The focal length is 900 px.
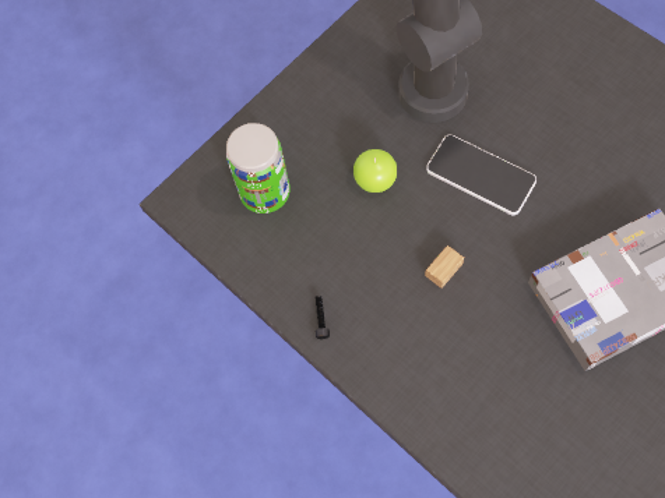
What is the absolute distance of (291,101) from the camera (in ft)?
4.475

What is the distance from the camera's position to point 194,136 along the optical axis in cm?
220.0

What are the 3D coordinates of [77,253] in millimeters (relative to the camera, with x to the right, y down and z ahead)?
(-601, 10, 2099)

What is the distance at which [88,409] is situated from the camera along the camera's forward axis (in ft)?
6.434

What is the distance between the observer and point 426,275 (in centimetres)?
124.1

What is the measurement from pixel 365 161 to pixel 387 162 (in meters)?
0.031

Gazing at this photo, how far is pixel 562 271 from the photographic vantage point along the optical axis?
1195 millimetres

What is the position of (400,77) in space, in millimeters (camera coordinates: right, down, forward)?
(102, -258, 1332)

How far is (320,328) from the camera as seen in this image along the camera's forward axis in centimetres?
120.9

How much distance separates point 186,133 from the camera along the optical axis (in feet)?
7.231

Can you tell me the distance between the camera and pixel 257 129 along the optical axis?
1.183 m

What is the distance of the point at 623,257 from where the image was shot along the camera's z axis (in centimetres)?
119.8

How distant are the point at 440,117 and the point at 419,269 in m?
0.237

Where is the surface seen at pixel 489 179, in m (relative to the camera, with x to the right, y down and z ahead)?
(0.225, -0.101, 1.289)
